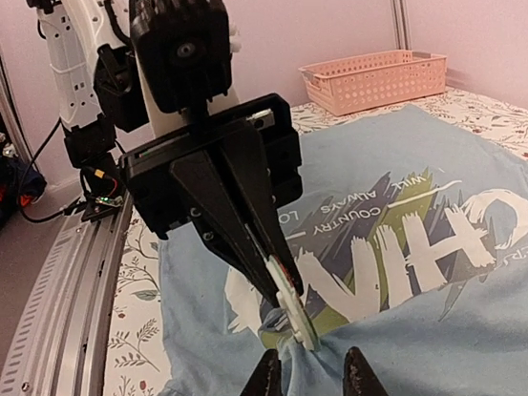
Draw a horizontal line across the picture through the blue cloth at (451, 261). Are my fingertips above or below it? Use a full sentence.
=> In the picture, the fingertips are below the blue cloth at (451, 261).
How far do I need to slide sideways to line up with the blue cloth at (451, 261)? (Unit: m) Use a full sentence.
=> Lining my fingers up with the blue cloth takes a sideways move of 0.116m right.
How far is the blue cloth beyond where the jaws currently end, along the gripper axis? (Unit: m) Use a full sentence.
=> Moving straight along its axis, the tool tip reaches the level of the blue cloth after 0.134m.
